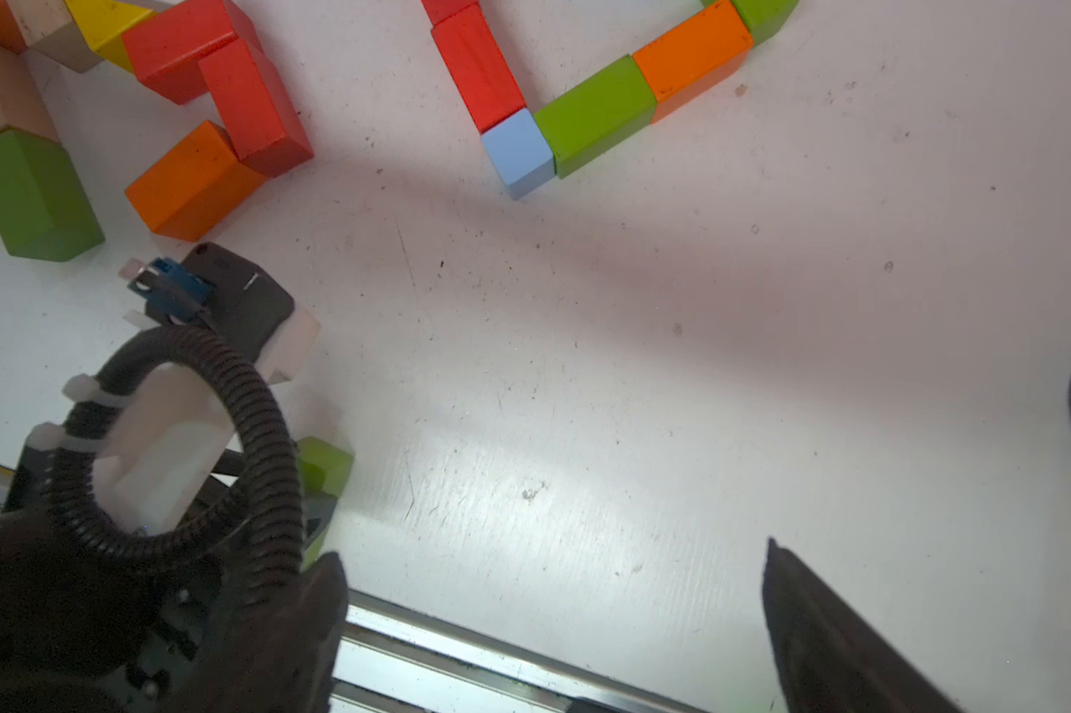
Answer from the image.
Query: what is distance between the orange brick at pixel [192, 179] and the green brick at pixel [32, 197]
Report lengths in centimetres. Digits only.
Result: 9.0
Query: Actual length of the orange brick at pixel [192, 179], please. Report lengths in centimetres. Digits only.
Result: 6.1
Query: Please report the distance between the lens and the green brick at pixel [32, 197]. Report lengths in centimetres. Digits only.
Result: 26.3
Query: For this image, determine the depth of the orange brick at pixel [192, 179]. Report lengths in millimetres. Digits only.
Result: 261
